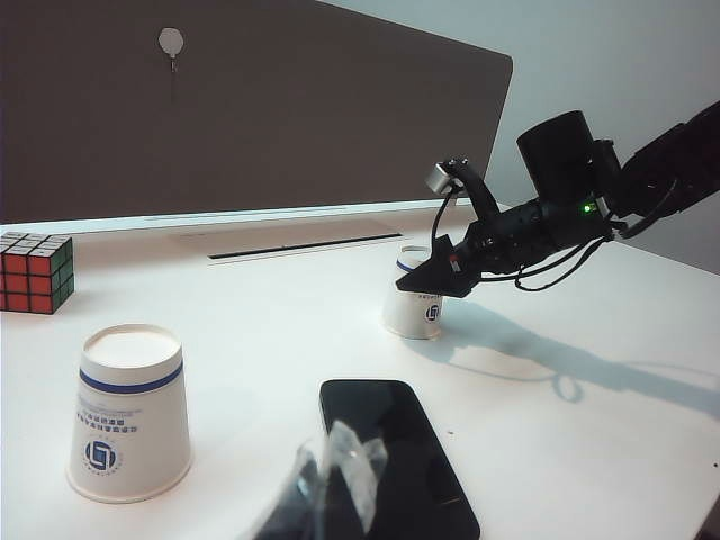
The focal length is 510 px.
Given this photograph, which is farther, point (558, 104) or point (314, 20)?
point (558, 104)

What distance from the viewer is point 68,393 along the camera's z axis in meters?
0.375

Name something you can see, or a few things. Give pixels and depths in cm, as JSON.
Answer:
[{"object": "black phone", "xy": [394, 456], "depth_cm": 35.8}]

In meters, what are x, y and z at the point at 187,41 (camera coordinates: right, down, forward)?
(-0.231, -0.292, 0.651)

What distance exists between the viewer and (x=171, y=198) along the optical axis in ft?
2.375

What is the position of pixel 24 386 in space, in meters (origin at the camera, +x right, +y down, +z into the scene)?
(-0.252, 0.084, 0.374)

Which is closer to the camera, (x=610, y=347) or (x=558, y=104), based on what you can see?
(x=610, y=347)

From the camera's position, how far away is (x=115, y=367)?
273 mm

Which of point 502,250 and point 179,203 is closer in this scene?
point 502,250

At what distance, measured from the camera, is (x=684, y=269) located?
1010 millimetres

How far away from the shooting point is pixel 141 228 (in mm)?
711

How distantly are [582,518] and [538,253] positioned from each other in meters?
0.219

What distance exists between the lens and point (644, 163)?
1.325 feet

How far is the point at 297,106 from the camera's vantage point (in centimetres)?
80.0

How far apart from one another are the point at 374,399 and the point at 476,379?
124mm

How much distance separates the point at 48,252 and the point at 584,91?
1255 millimetres

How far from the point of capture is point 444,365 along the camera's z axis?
1.658ft

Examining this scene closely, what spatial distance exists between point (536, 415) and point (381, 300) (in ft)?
0.770
